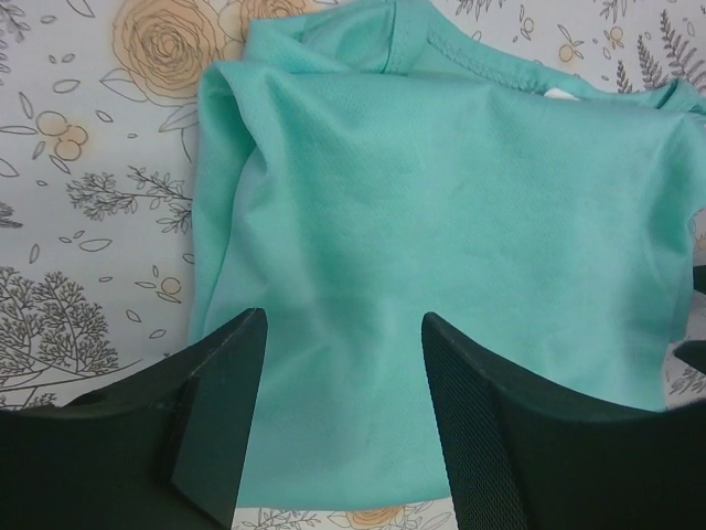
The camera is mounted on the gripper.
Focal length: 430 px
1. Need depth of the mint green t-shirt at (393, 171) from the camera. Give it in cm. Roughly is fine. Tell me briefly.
Somewhere near 16 centimetres.
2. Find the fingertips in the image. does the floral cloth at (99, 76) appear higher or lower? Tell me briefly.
In the image, the floral cloth at (99, 76) appears higher than the fingertips.
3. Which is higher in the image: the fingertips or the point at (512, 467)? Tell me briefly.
The fingertips are higher in the image.
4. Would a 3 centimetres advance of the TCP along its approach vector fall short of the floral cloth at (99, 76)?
yes
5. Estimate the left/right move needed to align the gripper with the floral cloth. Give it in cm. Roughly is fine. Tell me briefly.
About 9 centimetres to the left.
